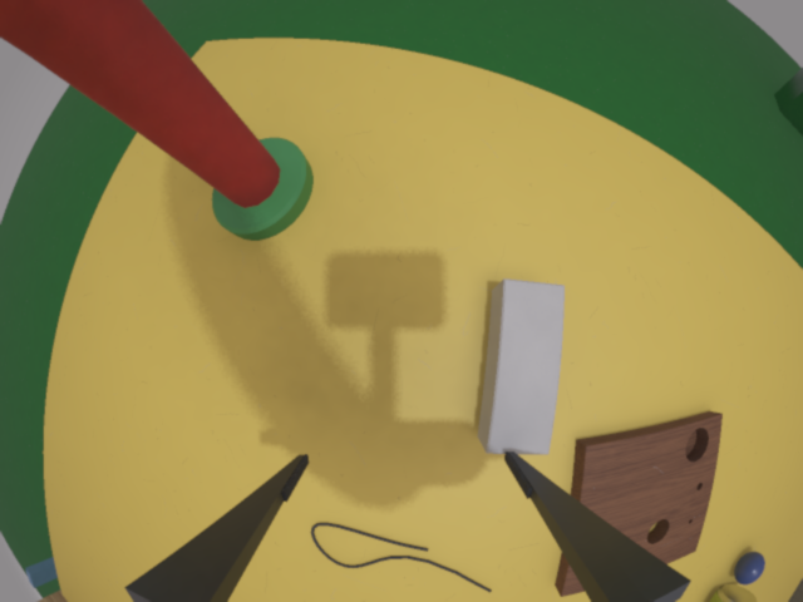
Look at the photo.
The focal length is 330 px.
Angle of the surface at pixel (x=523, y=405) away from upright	90 deg
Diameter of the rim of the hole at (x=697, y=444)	1 in
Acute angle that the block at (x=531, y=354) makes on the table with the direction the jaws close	83 deg
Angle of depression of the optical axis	80 deg
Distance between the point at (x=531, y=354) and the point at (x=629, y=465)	5 in
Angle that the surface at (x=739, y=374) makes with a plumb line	90 deg
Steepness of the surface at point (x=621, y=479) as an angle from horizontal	0 deg
